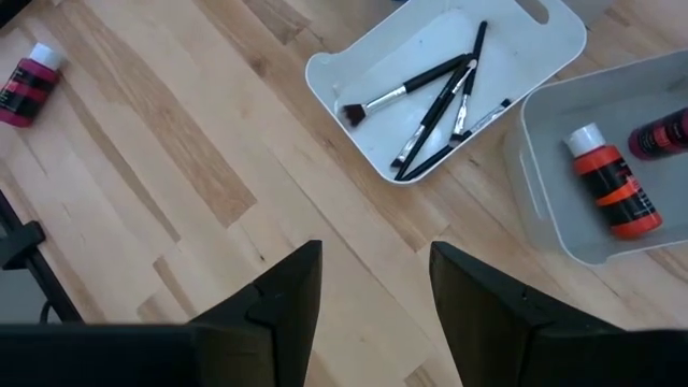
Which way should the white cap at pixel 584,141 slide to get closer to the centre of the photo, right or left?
left
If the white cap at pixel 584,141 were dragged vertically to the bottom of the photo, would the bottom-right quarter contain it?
yes
